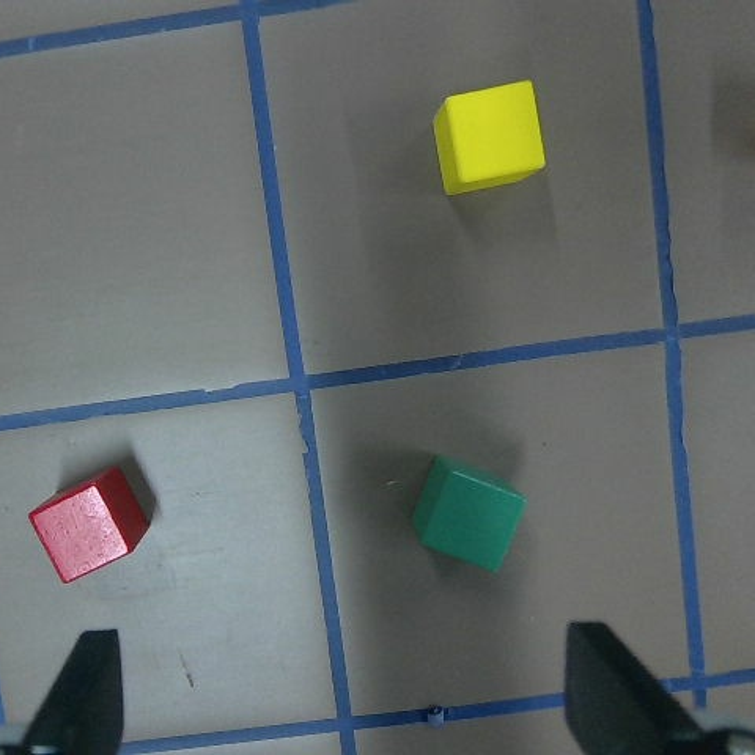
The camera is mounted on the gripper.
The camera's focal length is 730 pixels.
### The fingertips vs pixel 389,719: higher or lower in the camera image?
Higher.

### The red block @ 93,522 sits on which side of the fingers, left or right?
Left.

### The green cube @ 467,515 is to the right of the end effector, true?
Yes.

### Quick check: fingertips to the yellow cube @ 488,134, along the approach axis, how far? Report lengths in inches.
Roughly 10.9 inches.

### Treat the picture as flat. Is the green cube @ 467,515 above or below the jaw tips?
Above.

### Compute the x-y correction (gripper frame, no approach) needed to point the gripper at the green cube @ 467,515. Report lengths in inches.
Right by 3.8 inches and down by 2.1 inches.

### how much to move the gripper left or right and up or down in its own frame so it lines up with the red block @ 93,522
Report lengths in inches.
Left by 5.1 inches and down by 2.4 inches.

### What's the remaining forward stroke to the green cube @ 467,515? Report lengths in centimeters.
Roughly 27.2 centimeters.

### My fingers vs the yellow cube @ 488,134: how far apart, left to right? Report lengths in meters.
Right by 0.104 meters.

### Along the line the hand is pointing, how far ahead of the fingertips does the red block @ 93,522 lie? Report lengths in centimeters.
Roughly 27.9 centimeters.

